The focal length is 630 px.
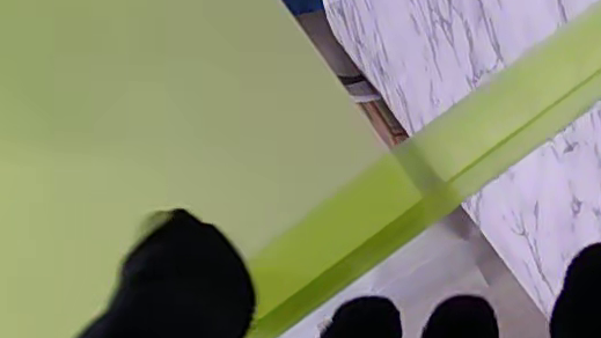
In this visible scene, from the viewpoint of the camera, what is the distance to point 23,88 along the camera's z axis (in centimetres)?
18.1

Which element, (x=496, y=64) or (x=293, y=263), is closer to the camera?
(x=293, y=263)

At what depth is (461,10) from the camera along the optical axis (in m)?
0.447

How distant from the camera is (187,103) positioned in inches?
6.67

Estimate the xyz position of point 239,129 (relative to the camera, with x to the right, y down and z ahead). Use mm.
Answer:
(-14, -9, 163)

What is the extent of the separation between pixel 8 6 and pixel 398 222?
132mm

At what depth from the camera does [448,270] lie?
2.093ft

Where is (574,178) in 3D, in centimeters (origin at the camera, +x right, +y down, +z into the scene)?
(16.2, 0.4, 35.7)

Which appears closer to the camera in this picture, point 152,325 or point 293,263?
point 152,325

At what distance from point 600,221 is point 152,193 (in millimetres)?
273

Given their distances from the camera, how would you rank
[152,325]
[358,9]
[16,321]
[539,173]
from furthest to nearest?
[358,9], [539,173], [16,321], [152,325]

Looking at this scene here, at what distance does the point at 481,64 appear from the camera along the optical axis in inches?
17.50

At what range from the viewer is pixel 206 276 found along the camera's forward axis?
8.7 cm

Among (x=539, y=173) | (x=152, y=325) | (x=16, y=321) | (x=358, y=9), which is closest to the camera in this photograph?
(x=152, y=325)

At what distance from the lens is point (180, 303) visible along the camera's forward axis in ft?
0.263

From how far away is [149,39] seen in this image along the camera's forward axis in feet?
0.588

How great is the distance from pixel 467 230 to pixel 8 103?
525 millimetres

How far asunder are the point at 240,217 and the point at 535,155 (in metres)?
0.300

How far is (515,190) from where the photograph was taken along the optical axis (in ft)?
1.506

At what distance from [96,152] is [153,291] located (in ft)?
0.310

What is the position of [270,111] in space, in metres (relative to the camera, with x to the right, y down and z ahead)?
(-0.006, -0.013, 0.163)

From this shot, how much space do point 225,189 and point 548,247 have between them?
34.2cm

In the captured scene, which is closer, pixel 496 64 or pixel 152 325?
pixel 152 325
